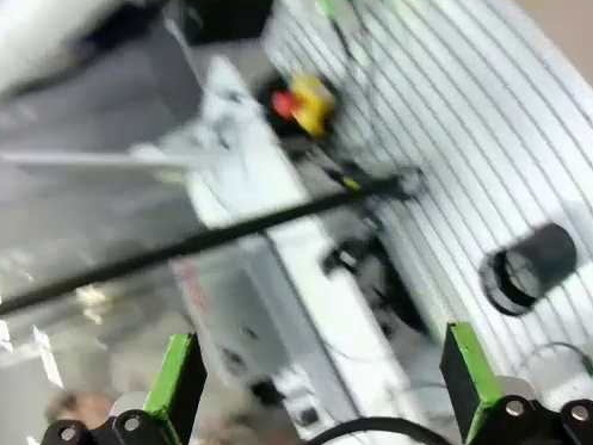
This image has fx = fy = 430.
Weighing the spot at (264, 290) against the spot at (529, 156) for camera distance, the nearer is the spot at (529, 156).
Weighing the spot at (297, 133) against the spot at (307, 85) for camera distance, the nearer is the spot at (307, 85).
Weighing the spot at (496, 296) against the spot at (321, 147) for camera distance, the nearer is the spot at (496, 296).
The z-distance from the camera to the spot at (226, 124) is 919 mm.
